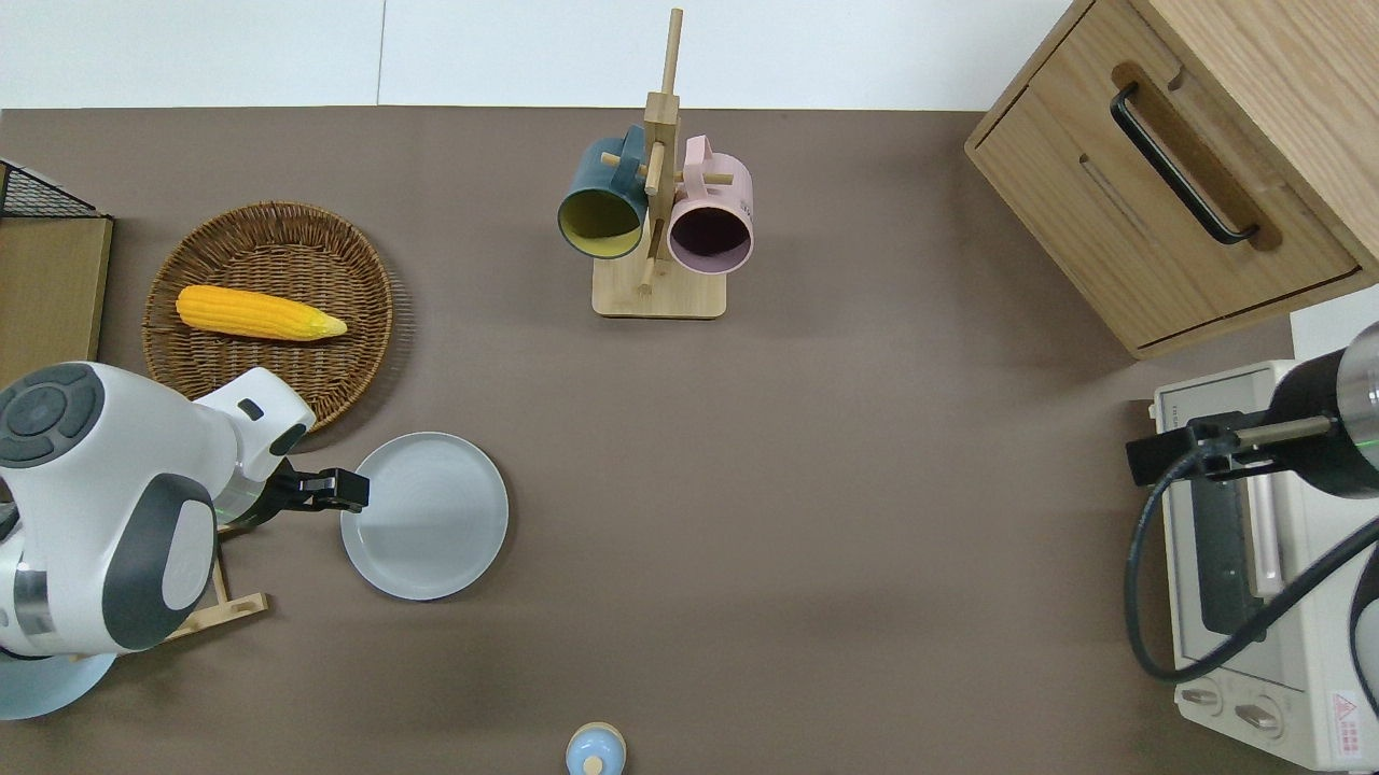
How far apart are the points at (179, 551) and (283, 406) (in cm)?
15.0
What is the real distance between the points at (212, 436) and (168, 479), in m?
0.07
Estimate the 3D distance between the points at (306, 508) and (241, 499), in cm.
11.3
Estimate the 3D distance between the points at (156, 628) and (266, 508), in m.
0.17
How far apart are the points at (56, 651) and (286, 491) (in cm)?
20.7
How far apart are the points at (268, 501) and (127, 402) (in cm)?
18.8
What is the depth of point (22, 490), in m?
0.42
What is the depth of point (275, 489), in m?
0.62
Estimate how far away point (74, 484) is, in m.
0.43
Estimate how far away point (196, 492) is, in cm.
49.3
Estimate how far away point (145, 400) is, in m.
0.47
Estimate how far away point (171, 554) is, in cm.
46.5
